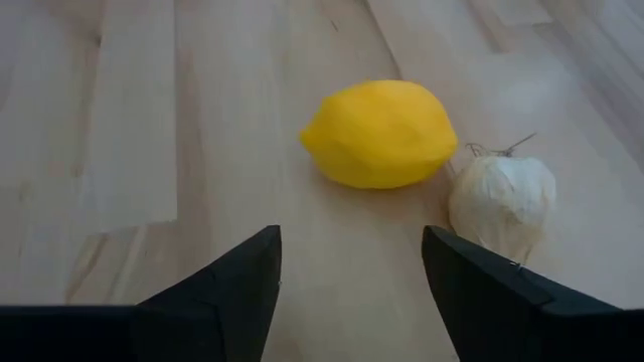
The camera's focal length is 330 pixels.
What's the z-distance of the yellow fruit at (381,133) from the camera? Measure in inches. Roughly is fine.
roughly 5 inches
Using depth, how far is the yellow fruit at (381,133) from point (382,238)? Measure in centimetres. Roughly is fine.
roughly 5 centimetres
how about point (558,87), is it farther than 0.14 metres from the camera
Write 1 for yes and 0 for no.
1
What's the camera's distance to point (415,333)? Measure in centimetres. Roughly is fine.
roughly 14 centimetres
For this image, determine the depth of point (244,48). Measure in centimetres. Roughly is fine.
roughly 21 centimetres
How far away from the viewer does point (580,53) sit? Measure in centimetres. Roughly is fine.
roughly 23 centimetres
